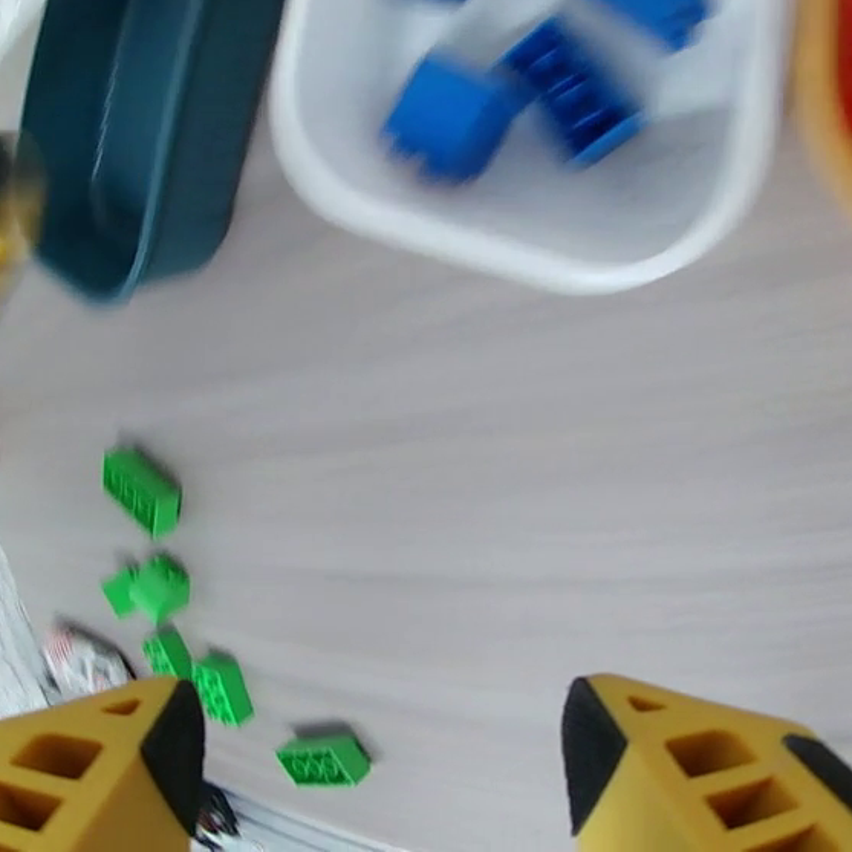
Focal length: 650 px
**Question:** If the gripper must move toward the small blue lego at (582, 101), should it shift left or right in this view?
**Answer:** Right

**Question:** Turning the photo upside down by spinning it 180 degrees, on which side would the teal bin at (161, 11) appear, right or left?
**Answer:** Right

